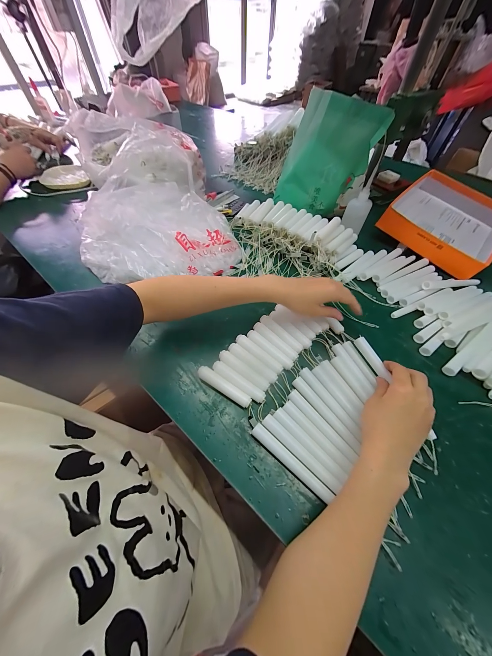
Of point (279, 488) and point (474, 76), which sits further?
point (474, 76)

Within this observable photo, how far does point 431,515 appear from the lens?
0.249 metres

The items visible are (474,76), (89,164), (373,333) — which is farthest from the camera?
(474,76)

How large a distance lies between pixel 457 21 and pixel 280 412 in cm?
76.5

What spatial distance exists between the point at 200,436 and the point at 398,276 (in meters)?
0.488

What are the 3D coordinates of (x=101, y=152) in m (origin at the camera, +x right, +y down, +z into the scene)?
(-0.423, -0.514, 0.649)

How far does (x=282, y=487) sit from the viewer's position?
264 millimetres

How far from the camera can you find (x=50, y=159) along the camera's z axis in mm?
839

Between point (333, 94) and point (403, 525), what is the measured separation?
0.670 meters

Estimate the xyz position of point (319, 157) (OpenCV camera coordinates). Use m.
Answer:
(0.163, -0.376, 0.490)

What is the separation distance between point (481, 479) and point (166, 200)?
0.705 m

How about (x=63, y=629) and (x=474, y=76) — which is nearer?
(x=63, y=629)

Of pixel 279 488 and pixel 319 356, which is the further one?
pixel 319 356

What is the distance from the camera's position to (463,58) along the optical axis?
130.5 cm

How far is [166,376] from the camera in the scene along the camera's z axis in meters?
0.350

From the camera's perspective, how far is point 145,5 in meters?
0.389

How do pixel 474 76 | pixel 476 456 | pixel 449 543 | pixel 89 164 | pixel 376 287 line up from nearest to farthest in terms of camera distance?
pixel 449 543 → pixel 476 456 → pixel 376 287 → pixel 89 164 → pixel 474 76

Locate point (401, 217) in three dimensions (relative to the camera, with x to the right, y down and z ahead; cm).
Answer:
(33.8, -23.9, 48.1)

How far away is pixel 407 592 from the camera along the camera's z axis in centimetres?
21.5

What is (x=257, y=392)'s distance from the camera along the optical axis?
31.6cm

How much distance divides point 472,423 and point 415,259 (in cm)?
35.6

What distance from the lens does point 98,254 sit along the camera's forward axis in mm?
465

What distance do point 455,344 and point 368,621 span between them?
0.379m
